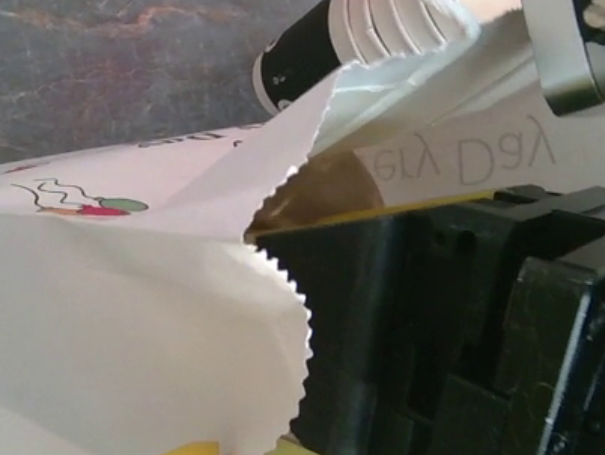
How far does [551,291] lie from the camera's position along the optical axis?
92 mm

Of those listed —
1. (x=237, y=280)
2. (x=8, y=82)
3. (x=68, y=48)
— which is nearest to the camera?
(x=237, y=280)

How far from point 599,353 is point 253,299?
0.198 ft

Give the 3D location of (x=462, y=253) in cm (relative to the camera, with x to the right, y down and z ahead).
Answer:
(2.8, 0.5, 10.9)

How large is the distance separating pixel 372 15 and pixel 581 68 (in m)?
0.26

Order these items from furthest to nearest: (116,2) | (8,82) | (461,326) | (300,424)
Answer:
(116,2)
(8,82)
(300,424)
(461,326)

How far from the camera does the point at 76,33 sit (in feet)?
1.18

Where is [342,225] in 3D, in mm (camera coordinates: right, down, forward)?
(8, 0, 118)

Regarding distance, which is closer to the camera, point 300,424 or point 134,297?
point 134,297

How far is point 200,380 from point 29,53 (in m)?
0.31

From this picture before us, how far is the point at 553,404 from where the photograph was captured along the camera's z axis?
92 millimetres

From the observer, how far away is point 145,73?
390mm

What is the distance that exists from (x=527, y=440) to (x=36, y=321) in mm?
98

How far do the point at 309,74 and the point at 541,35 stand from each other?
305 mm

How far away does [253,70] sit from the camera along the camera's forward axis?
1.490 ft

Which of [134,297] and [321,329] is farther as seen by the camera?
[321,329]

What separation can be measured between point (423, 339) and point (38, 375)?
0.273 ft

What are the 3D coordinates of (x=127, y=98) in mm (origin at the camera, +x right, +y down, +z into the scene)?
(-114, -84, 378)

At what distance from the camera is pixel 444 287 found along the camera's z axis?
111 millimetres

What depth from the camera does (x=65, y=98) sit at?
1.145 feet

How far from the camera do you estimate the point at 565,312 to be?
0.09m

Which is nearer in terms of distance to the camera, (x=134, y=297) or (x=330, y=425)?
(x=134, y=297)

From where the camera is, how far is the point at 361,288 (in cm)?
11.6
